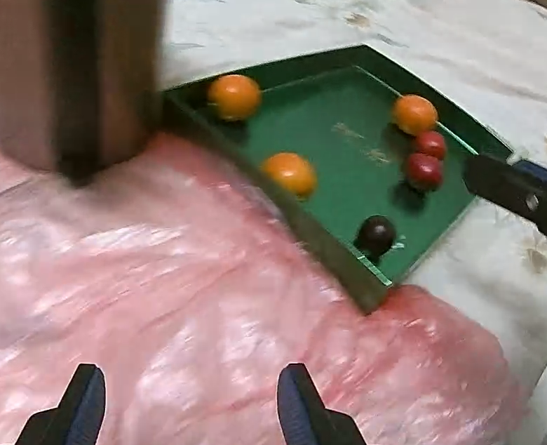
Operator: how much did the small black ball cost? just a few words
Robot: can't tell from the photo
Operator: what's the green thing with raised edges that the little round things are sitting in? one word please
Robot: tray
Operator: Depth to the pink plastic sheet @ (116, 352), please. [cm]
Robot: 18.6 cm
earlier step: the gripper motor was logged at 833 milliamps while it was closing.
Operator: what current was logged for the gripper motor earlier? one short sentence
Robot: it was logged at 833 milliamps.
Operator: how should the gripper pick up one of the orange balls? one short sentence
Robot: close the fingers gently around its middle so it doesn't roll away or get squashed.
